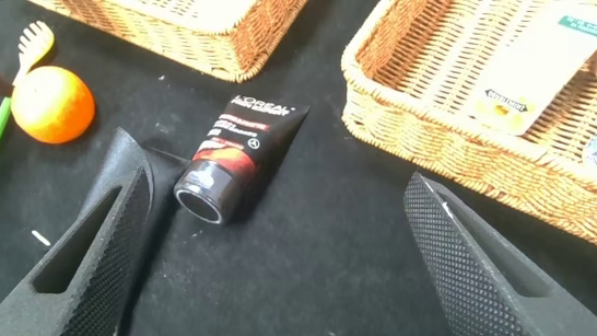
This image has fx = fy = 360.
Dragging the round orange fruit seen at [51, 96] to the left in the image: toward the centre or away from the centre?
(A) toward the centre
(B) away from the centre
(B)
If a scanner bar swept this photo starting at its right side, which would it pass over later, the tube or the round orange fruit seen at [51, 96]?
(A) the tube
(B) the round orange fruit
(B)
